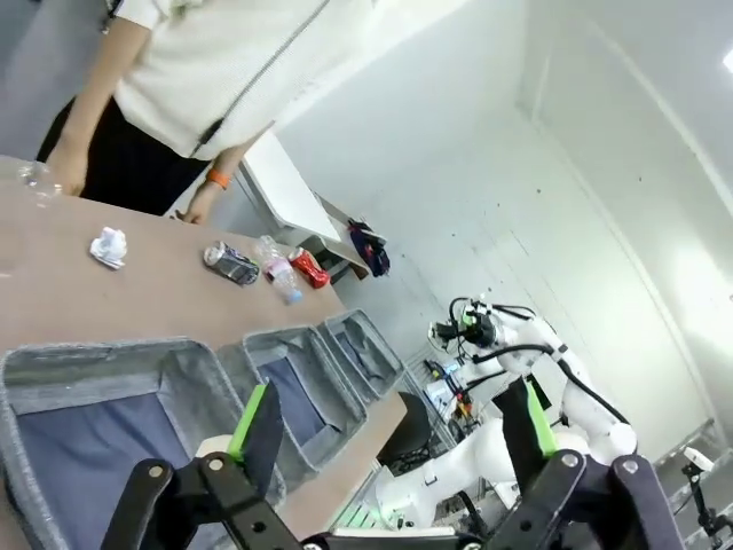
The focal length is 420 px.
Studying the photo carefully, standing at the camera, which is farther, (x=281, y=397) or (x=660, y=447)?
(x=660, y=447)

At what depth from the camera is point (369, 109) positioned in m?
2.67

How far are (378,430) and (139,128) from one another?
2.767ft

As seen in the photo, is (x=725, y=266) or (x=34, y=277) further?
(x=725, y=266)

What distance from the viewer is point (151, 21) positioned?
50.8 centimetres

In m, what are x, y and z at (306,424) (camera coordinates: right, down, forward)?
(-0.116, 0.254, 0.701)

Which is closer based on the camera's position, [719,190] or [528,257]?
[719,190]

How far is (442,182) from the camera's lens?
374.7cm

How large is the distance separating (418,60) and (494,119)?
150.4cm

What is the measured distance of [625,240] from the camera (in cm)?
316.4

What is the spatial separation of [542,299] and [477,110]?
5.710 feet

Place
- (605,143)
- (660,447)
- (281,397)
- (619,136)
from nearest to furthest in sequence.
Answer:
(281,397)
(619,136)
(605,143)
(660,447)

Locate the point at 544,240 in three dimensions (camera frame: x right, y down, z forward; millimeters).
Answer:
(1528, -365, 3435)

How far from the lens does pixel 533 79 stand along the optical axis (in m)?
3.01

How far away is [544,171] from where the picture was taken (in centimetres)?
348.3

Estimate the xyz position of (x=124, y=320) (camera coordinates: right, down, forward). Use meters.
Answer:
(-0.323, 0.051, 0.473)

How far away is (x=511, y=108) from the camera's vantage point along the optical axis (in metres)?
3.59

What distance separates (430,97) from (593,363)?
259.1 centimetres

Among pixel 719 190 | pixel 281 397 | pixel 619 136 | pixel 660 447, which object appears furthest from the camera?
pixel 660 447

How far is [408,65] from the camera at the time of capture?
2.44 meters

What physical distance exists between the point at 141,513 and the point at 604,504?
111 mm

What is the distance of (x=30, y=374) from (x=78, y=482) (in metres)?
0.11

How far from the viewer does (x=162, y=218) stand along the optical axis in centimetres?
68.3
